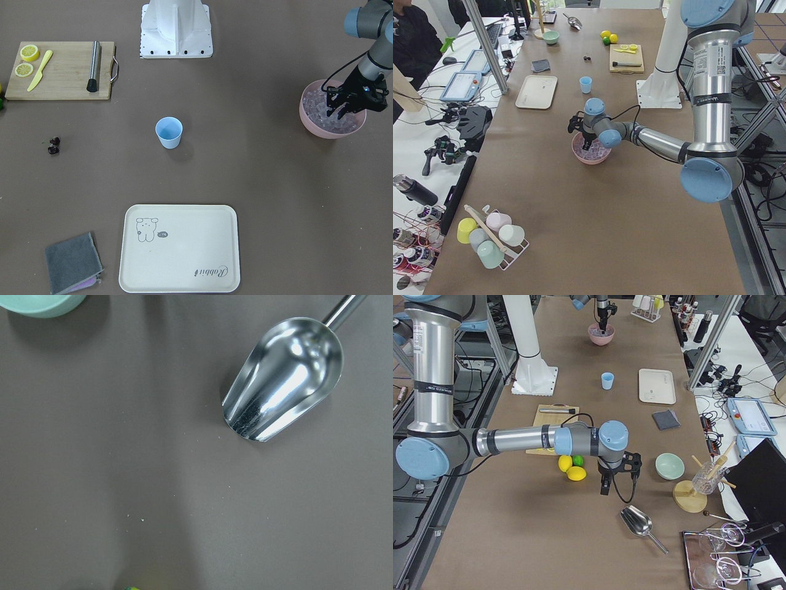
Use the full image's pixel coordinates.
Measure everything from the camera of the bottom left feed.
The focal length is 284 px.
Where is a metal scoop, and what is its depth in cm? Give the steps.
Location: (282, 381)
Edge pixels: (264, 334), (332, 388)
Apparent span = sqrt((332 - 264)^2 + (388 - 334)^2) = 87 px
Physical span ≈ 9.8 cm
Depth = focal length * physical span / apparent span = 284 * 9.8 / 87 = 32.0 cm
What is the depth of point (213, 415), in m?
0.361
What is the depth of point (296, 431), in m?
0.357
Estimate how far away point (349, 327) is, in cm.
35.2
